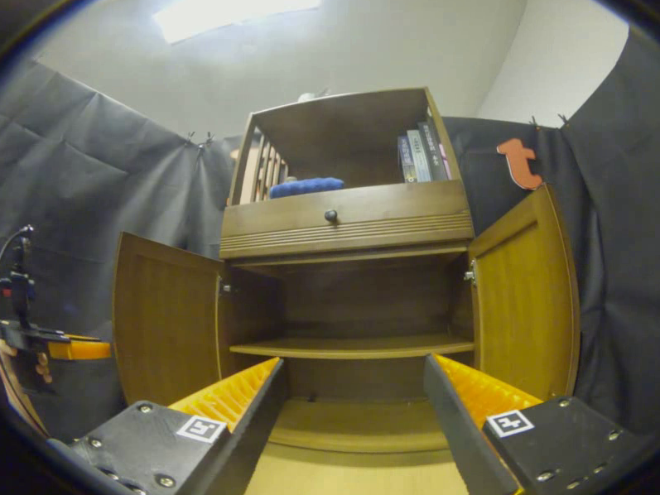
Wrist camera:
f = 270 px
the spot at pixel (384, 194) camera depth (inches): 20.3
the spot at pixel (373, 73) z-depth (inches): 66.5
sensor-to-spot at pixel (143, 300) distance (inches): 14.4
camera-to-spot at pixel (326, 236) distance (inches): 20.3
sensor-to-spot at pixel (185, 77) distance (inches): 59.5
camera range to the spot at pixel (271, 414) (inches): 4.2
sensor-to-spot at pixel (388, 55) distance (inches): 59.1
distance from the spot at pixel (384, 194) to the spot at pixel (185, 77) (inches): 87.7
